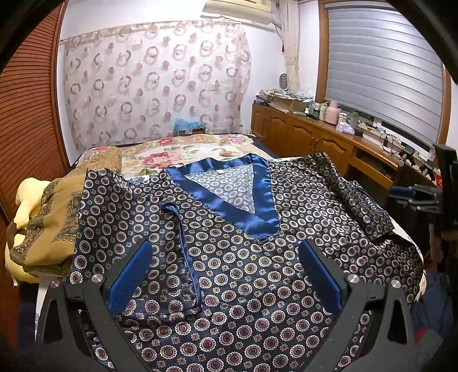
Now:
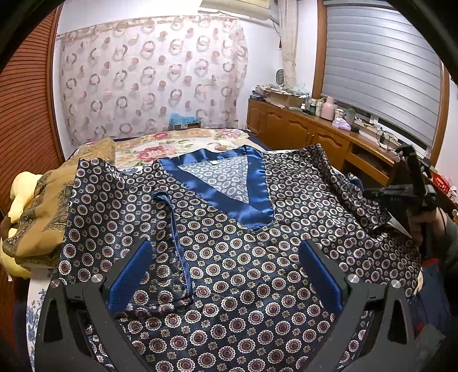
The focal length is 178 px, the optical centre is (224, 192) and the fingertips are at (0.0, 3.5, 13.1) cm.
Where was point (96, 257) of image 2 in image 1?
[106, 268]
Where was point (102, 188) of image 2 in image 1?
[110, 199]
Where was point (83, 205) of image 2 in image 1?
[92, 216]
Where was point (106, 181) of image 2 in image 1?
[114, 192]
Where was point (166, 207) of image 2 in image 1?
[174, 218]
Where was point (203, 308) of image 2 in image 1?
[212, 317]
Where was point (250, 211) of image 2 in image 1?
[256, 222]
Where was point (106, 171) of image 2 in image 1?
[114, 182]
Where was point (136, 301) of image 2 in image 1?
[147, 310]
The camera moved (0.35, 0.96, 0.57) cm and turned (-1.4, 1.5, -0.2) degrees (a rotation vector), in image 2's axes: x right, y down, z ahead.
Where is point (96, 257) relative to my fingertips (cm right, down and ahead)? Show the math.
Same point in image 1: (106, 268)
Lens distortion: too large to triangulate
Depth by eye: about 14.8 cm
Right of the camera: about -14.1 cm
Down from the camera: about 7.1 cm
Offset = (right, down, depth) - fingertips = (-14.1, 7.1, 14.8) - (0.0, 3.5, 13.1) = (-14.1, 3.6, 1.7) cm
Would closing now pinch that exact spot? no
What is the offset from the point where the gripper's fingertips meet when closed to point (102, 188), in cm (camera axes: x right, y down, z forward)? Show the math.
Same point in image 1: (110, 199)
Lens distortion: too large to triangulate
Depth by eye: about 20.7 cm
Right of the camera: about -17.2 cm
Down from the camera: about -0.6 cm
Offset = (right, down, depth) - fingertips = (-17.2, -0.6, 20.7) - (0.0, 3.5, 13.1) = (-17.2, -4.1, 7.6) cm
Would closing now pinch that exact spot? no
